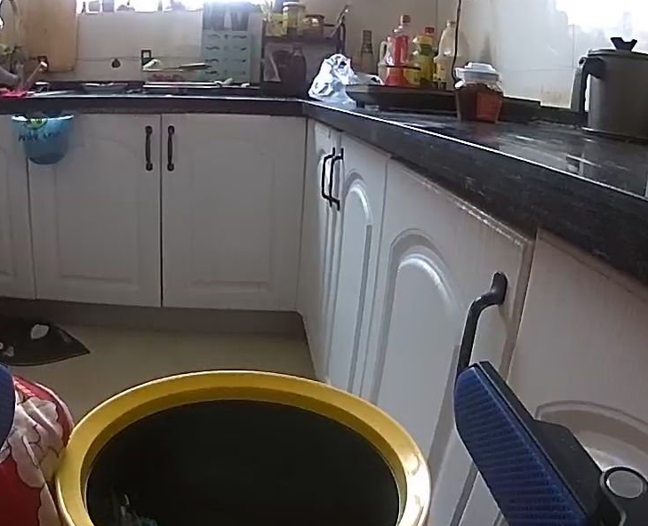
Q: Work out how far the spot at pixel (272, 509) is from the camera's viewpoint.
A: 505 millimeters.
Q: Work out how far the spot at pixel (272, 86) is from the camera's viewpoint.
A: 1838 millimeters.
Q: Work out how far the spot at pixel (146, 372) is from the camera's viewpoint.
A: 1442 millimeters.
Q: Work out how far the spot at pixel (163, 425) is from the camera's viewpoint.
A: 458 millimeters.
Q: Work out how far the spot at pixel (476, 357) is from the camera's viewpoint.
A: 438 millimeters.
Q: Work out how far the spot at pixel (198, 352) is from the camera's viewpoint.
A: 1579 millimeters.
